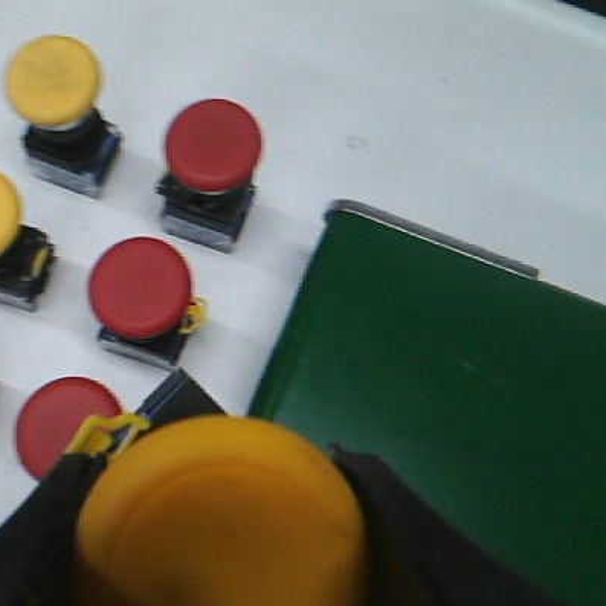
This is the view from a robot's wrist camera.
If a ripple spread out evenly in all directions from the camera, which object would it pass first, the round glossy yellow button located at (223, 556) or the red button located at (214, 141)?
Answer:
The round glossy yellow button.
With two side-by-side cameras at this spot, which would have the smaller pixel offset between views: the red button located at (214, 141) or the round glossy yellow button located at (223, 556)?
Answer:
The red button.
